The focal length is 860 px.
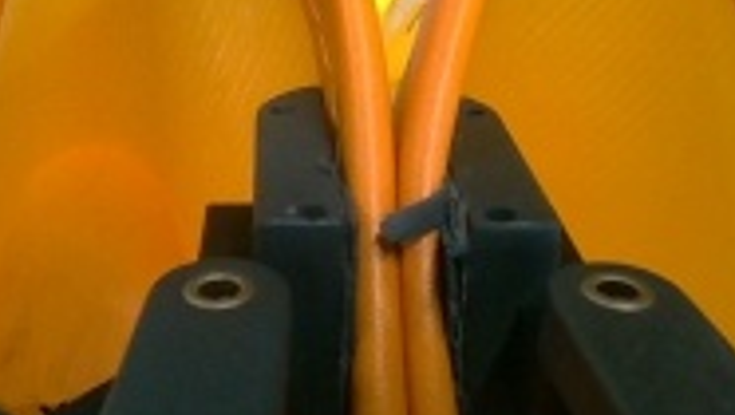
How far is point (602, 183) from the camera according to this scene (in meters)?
0.192

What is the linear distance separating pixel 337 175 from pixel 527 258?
0.023 m

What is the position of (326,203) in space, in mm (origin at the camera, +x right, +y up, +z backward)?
(-4, 0, -88)

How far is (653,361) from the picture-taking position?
0.070 metres

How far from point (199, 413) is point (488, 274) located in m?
0.034

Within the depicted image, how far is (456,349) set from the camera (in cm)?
8.8

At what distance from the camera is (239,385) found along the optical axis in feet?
0.215

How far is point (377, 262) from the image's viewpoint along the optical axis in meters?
0.091

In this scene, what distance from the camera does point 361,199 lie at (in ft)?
0.311

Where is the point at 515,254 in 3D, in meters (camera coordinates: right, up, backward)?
(0.014, -0.005, -0.085)

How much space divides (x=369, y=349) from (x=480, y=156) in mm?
26

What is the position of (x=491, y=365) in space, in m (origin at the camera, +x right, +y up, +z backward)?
(0.012, -0.016, -0.088)

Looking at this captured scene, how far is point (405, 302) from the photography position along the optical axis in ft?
0.299

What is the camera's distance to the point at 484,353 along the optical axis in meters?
0.088

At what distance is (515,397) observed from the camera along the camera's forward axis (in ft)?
0.291

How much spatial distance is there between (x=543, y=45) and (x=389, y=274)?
0.357ft
